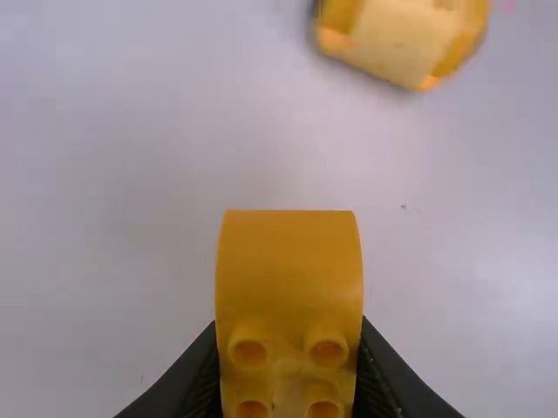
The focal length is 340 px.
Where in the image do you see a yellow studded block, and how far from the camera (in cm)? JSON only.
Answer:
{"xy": [289, 270], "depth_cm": 7.5}

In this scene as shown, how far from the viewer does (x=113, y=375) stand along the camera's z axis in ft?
0.560

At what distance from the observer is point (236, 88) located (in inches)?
5.68

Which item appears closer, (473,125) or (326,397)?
(326,397)

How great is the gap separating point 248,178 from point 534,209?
14.1 centimetres

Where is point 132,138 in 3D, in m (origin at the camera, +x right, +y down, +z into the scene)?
(-0.066, -0.032, 0.146)

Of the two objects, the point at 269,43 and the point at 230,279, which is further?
the point at 269,43

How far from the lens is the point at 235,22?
13.9 centimetres

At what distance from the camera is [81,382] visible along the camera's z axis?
0.559 ft

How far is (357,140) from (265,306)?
102 millimetres

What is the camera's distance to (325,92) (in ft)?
0.483

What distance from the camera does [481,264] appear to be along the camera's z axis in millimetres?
171

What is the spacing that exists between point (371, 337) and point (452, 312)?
12.1cm

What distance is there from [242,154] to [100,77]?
66 millimetres

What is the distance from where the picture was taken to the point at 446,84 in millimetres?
150

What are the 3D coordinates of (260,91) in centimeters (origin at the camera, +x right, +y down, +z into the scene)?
(-1.1, -5.2, 14.5)

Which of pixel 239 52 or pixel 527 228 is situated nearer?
pixel 239 52

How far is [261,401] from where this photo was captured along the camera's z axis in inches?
3.03
